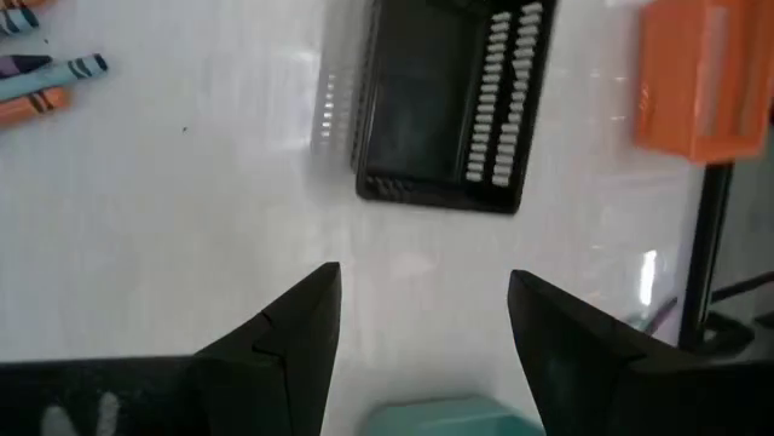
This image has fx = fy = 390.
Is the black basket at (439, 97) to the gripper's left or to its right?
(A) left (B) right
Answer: B
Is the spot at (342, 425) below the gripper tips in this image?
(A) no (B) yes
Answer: B
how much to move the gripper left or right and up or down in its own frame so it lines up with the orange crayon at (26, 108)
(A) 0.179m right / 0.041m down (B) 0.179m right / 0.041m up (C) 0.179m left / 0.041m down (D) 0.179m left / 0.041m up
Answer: D
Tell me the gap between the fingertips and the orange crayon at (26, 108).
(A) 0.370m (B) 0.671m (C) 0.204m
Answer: C
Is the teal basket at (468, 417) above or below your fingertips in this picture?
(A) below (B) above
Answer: A
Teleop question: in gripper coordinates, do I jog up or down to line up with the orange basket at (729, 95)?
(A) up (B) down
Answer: A
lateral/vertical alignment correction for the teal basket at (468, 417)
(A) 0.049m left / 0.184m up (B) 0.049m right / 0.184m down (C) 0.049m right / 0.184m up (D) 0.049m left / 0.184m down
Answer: B
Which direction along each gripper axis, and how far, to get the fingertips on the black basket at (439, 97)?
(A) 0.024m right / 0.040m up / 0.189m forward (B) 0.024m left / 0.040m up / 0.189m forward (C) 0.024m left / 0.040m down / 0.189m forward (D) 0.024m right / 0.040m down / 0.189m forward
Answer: A
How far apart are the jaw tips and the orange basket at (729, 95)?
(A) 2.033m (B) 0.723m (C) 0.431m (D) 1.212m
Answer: C
